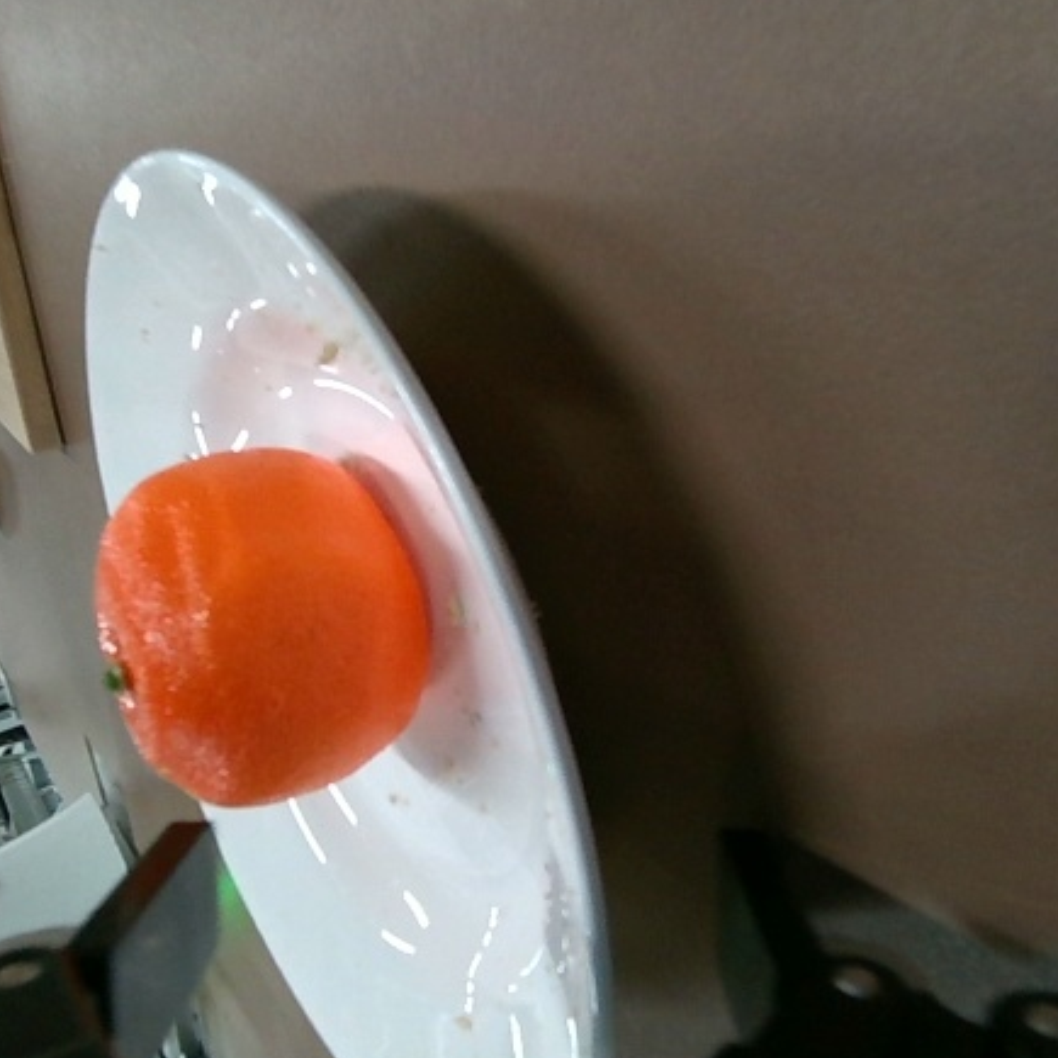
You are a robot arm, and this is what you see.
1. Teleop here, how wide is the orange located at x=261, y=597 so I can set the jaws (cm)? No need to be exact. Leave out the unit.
6
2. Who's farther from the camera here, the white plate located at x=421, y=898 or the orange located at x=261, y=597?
white plate
